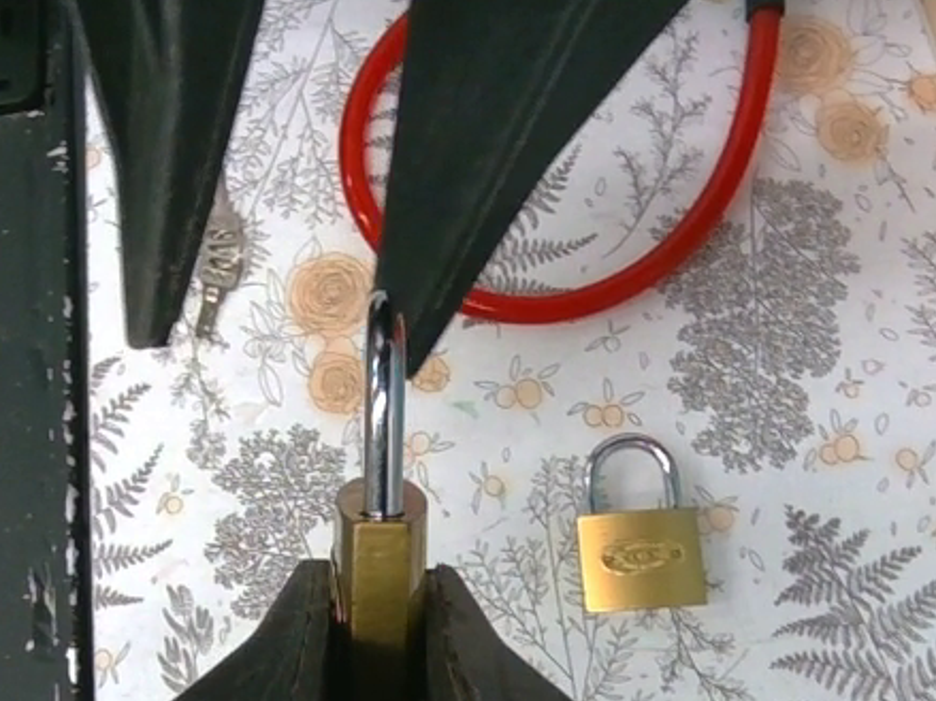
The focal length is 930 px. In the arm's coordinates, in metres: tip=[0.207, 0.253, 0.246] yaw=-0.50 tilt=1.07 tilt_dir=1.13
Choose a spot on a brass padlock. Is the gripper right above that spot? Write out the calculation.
Brass padlock: at (638, 546)
Going straight down, the gripper lands at: (381, 586)
Error right in the image ≈ 0.077 m
Error up in the image ≈ 0.031 m
Image right, in the arm's axes = (cos(yaw), sin(yaw)) = (cos(-0.50), sin(-0.50)) = (0.878, -0.479)
Image up, in the arm's axes = (-sin(yaw), cos(yaw)) = (0.479, 0.878)
Move = error right × image right + error up × image up = 0.077 × (0.878, -0.479) + 0.031 × (0.479, 0.878) = (0.082, -0.010) m
New position = tip + move = (0.207, 0.253) + (0.082, -0.010) = (0.289, 0.243) m
Distance to move = √(0.082² + (-0.010)²) = 0.083 m
Lined up (within 0.02 m)? 0.083 ≥ 0.02, so no
